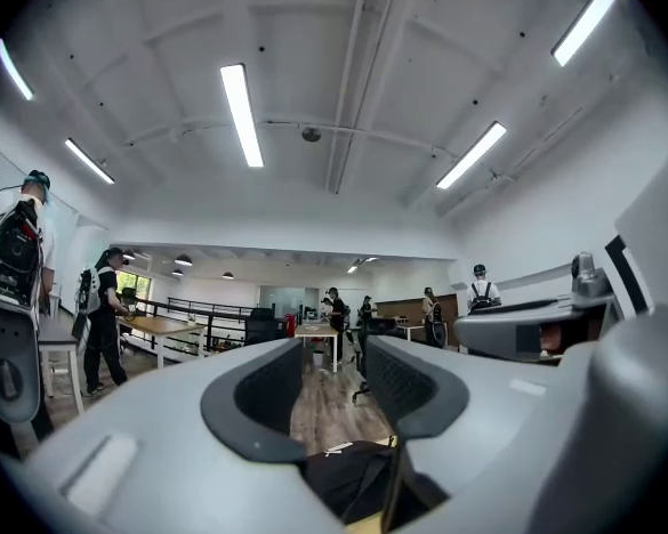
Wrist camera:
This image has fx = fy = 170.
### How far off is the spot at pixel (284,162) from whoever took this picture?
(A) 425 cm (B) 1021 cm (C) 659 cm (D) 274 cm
(D)

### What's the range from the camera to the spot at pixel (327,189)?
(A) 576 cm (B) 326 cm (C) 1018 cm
(B)

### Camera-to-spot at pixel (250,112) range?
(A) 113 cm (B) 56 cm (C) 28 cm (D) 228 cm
(A)

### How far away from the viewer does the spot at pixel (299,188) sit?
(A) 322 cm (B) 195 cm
(A)

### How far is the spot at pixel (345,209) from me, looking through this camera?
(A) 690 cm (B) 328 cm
(B)

